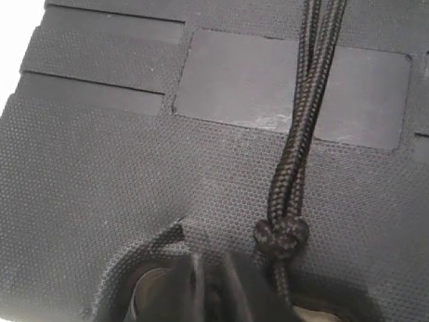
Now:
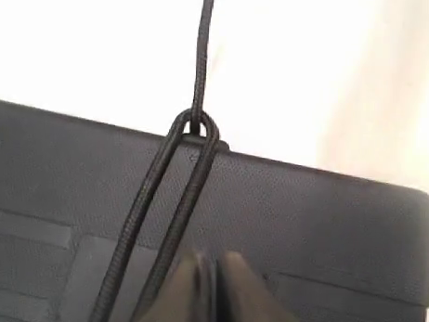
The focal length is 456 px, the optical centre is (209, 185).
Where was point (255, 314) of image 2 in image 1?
on the gripper
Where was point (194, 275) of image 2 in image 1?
on the gripper
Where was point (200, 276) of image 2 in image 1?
on the gripper
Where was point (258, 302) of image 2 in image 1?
on the gripper
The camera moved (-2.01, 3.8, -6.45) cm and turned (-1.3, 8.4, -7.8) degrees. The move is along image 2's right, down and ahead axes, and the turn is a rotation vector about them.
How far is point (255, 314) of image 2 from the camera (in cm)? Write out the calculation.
Match in image 1: it moves with the camera, so can't triangulate
Estimated depth ≈ 8.2 cm
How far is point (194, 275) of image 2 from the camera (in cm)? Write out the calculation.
Match in image 1: it moves with the camera, so can't triangulate
Estimated depth ≈ 9.9 cm
